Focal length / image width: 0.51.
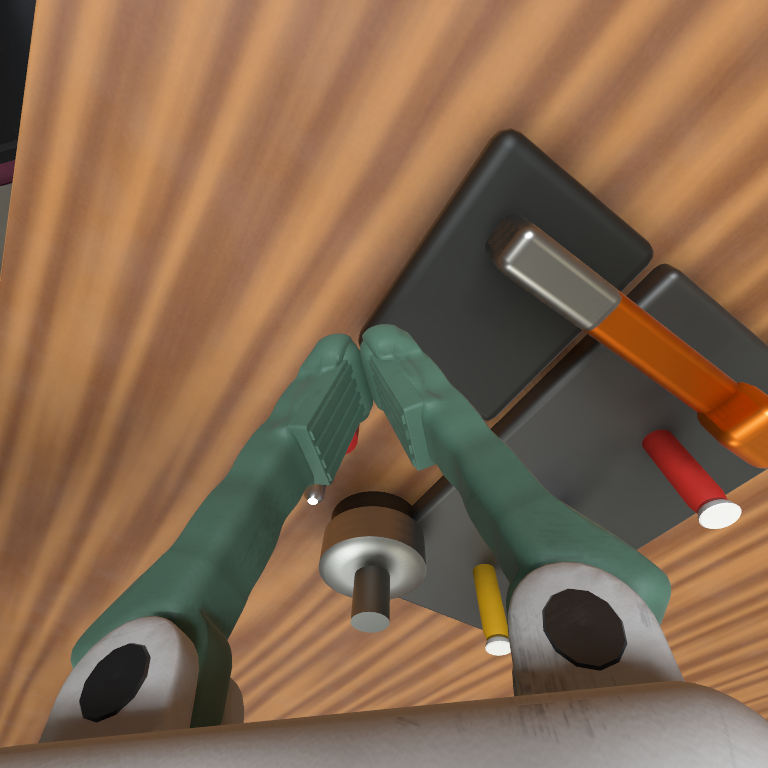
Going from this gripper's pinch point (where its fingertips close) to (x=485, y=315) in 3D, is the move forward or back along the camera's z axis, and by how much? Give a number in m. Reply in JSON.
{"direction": "forward", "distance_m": 0.161}

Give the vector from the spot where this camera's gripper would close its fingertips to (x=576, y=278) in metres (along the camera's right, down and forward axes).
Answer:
(0.114, -0.053, 0.094)

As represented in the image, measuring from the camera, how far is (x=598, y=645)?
0.048 meters

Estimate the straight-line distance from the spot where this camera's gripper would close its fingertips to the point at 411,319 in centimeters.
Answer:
17.0

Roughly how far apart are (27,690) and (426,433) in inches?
41.72

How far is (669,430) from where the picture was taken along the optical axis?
36.2 centimetres

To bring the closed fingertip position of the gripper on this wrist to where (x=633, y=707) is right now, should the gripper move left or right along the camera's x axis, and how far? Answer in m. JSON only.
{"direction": "right", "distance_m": 0.027}

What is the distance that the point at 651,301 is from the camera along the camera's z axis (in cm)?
29.9

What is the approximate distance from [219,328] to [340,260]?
0.119 meters

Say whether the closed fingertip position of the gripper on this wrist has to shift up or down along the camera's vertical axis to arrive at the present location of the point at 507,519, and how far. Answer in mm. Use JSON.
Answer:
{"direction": "down", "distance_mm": 29}

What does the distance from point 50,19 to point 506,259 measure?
0.975ft

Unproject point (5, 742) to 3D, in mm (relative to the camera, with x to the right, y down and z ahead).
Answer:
(-819, 776, 880)

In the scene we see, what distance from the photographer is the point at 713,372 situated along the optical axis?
0.264 metres

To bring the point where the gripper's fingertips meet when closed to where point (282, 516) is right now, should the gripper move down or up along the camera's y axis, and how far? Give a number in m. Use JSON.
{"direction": "down", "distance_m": 0.038}

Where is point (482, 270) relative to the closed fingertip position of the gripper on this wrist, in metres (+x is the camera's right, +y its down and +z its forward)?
(0.073, -0.071, 0.143)

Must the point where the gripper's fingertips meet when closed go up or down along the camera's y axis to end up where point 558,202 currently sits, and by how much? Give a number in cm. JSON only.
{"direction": "up", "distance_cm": 10.7}

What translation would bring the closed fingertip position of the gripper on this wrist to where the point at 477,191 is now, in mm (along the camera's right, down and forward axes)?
(64, -113, 117)

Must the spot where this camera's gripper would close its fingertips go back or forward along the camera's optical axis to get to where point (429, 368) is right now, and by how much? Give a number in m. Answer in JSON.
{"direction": "back", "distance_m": 0.027}

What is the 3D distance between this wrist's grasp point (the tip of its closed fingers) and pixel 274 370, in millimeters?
242

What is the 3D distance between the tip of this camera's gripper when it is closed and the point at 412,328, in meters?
0.173
